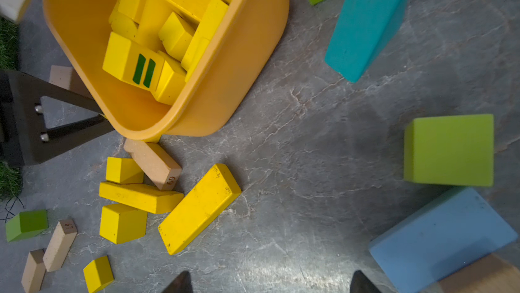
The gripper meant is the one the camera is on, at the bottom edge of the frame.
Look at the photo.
Query: How far into the scene is the lime-green block at column 448, row 144, counting from the camera, in centimetres? A rough figure will do.
Result: 10 cm
Query: How far into the scene is the blue block at column 457, row 229, counting from the camera, in centimetres? A rough figure will do.
Result: 11 cm
Query: With depth held fixed, what translation aligns the gripper with the lime-green block at column 448, row 144, in centimetres? A rough figure will do.
Result: 8 cm to the right, 5 cm up
Query: What translation, sideways and vertical only, points the jaws at the blue block at column 457, row 229, in centimetres? A rough figure will do.
Result: 9 cm to the right, 1 cm up
